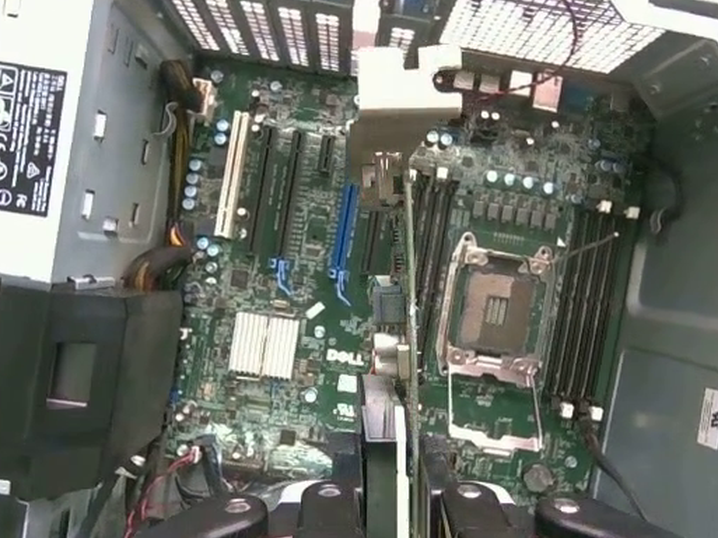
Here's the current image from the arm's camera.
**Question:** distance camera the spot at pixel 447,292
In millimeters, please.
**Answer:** roughly 389 mm

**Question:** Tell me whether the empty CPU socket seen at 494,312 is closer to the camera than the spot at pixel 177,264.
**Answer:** no

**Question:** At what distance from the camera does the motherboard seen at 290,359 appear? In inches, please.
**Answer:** roughly 15 in

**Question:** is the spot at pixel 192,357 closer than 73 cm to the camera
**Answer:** yes

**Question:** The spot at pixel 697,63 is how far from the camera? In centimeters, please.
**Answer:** roughly 29 cm

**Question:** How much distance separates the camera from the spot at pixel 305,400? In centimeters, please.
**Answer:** roughly 39 cm

